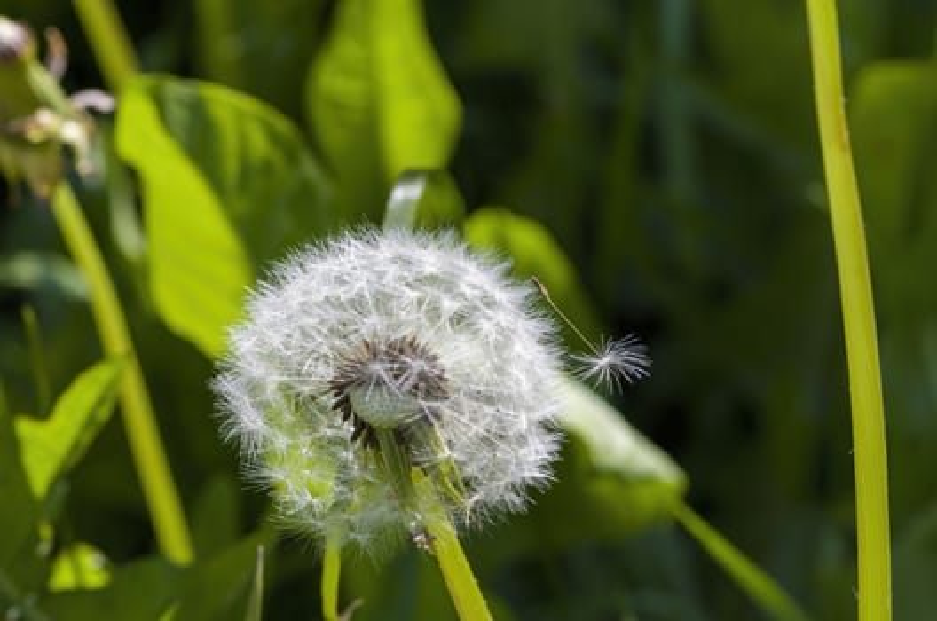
Who's closer to the camera, the vertical plant stalk @ (130,384) or the spot at pixel (481,355)?
A. the vertical plant stalk @ (130,384) B. the spot at pixel (481,355)
-> B
Where along the depth axis is the green leaf @ (213,196), counting from the camera?
A. 0.174m B. 1.801m C. 0.827m D. 0.380m
-> D
Not the pixel distance, the real one: how far is the spot at pixel (549,55) from the green leaf @ (213,196)?
A. 0.118m B. 0.073m
-> A
